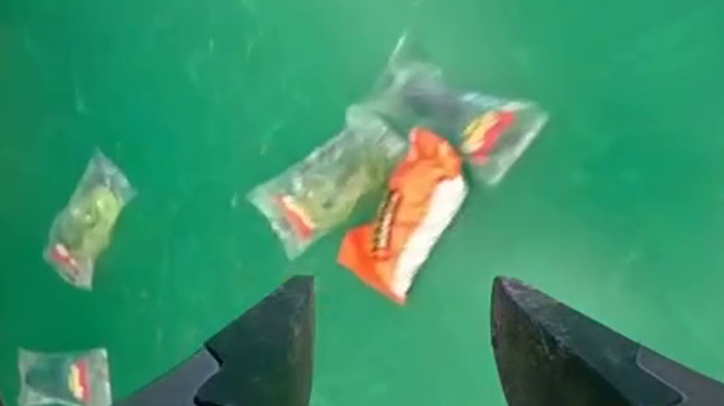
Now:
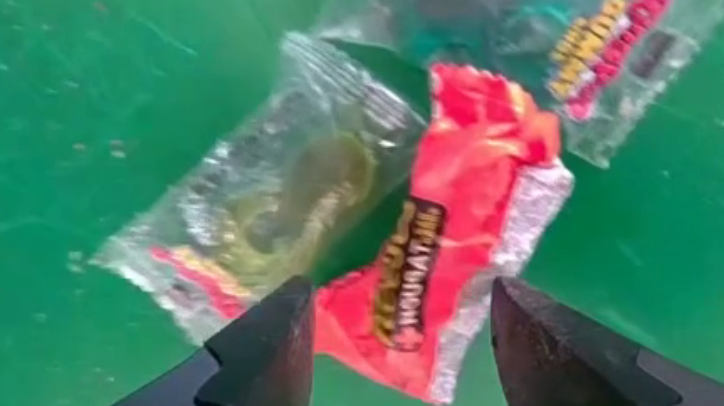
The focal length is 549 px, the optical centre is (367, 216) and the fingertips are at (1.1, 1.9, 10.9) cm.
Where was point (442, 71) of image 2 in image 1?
[417, 132]
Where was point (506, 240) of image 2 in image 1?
[430, 214]
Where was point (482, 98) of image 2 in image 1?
[430, 147]
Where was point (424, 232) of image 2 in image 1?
[390, 205]
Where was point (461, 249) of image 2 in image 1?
[408, 215]
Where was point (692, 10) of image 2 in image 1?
[527, 122]
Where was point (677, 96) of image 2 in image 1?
[529, 157]
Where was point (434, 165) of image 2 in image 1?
[403, 174]
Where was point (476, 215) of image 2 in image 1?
[416, 200]
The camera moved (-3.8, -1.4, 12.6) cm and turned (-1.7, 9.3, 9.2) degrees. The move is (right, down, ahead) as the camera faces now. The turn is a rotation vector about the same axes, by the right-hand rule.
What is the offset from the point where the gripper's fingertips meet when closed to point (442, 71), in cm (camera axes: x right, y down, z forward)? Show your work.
Same point in image 1: (417, 132)
Lens distortion: small
Corrected for the turn = (417, 132) rotated by (1.7, -9.3, -9.2) degrees = (313, 115)
Parallax in x = 313 - 442 = -129 px
Pixels from centre = 313 - 367 = -54 px
Depth = (focal length * move right - pixels from centre * move ahead) / parallax = (549 * (-3.8) - (-54) * 12.6) / (-129) = (-2086.2 - (-680.4)) / (-129) = -1405.8 / (-129) = 10.9 cm
Right of the camera = (x - centre x) * depth / focal length = (442 - 367) * 10.9 / 549 = 1.5 cm
Down from the camera = (y - centre y) * depth / focal length = (71 - 216) * 10.9 / 549 = -2.9 cm
Offset = (right, down, depth) - fingertips = (1.5, -2.9, 10.9) - (1.1, 1.9, 10.9) = (0.4, -4.8, 0.0) cm
Would closing now pinch that exact spot? no
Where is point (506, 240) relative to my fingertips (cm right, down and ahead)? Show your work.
Same point in image 1: (430, 214)
Lens distortion: small
Corrected for the turn = (430, 214) rotated by (1.7, -9.3, -9.2) degrees = (339, 195)
Parallax in x = 339 - 506 = -167 px
Pixels from centre = 339 - 367 = -28 px
Depth = (focal length * move right - pixels from centre * move ahead) / parallax = (549 * (-3.8) - (-28) * 12.6) / (-167) = (-2086.2 - (-352.8)) / (-167) = -1733.4 / (-167) = 10.4 cm
Right of the camera = (x - centre x) * depth / focal length = (506 - 367) * 10.4 / 549 = 2.6 cm
Down from the camera = (y - centre y) * depth / focal length = (240 - 216) * 10.4 / 549 = 0.5 cm
Offset = (right, down, depth) - fingertips = (2.6, 0.5, 10.4) - (1.1, 1.9, 10.9) = (1.5, -1.4, -0.5) cm
Would closing now pinch that exact spot? maybe
